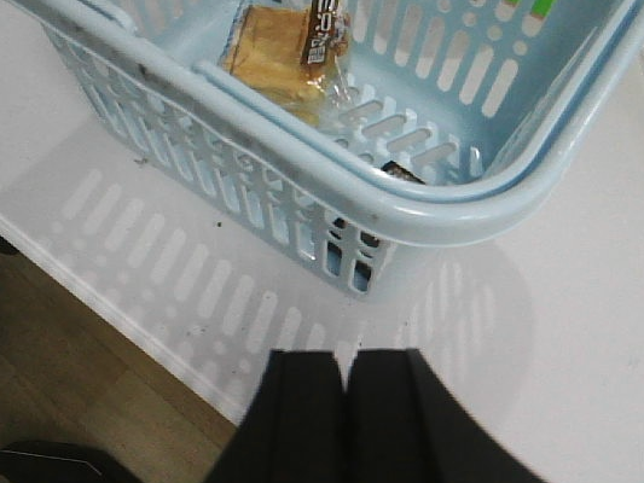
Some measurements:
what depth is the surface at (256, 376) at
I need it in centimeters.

37 centimeters

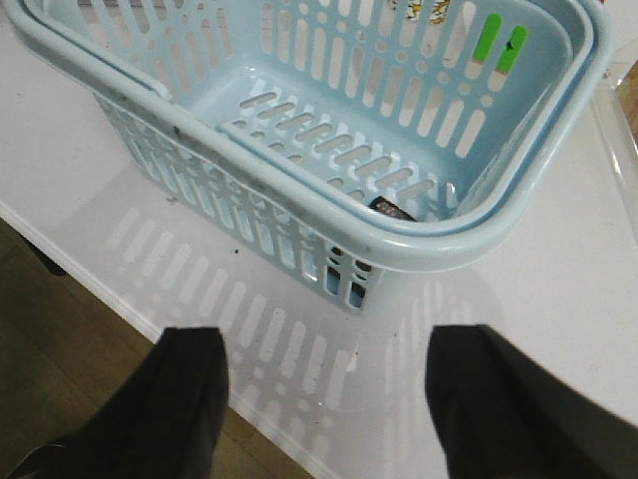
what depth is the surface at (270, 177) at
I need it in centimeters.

23 centimeters

